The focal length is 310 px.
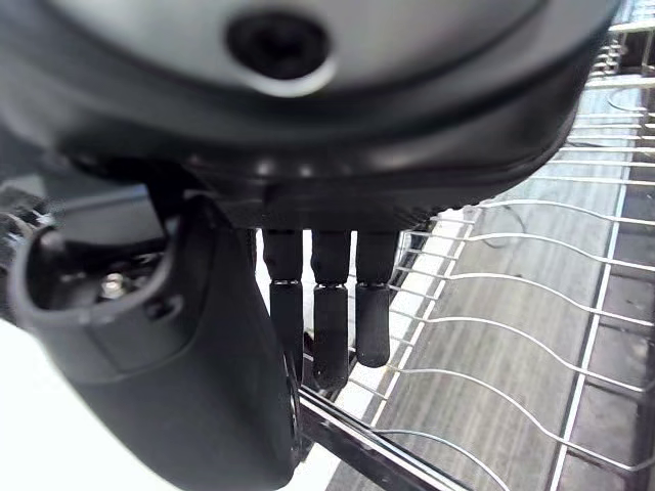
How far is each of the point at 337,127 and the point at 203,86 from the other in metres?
0.020

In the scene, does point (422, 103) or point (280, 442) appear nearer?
point (422, 103)

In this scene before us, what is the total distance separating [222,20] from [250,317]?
0.162 feet

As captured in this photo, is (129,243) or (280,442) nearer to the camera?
(129,243)

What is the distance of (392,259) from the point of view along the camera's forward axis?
0.131 metres

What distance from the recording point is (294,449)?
0.084 m

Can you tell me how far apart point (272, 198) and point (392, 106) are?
0.104 ft

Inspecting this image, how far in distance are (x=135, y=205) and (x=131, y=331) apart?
19 millimetres

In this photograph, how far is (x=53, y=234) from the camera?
0.049 meters

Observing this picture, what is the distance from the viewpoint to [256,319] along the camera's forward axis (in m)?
0.066

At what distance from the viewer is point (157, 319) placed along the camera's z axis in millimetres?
47

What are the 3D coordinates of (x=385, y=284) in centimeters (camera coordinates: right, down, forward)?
(2.6, 1.3, 13.7)

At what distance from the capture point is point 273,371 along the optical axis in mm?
72

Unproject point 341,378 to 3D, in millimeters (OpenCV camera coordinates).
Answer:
(6, 52, 132)

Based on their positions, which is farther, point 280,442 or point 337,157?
point 280,442

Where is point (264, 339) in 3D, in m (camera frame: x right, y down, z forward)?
(-0.014, 0.018, 0.068)

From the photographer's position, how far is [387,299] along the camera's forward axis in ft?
0.451

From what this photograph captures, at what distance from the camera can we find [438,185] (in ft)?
0.213

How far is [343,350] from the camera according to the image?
0.133 meters

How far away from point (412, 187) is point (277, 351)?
49 mm

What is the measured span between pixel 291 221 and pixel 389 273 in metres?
0.061
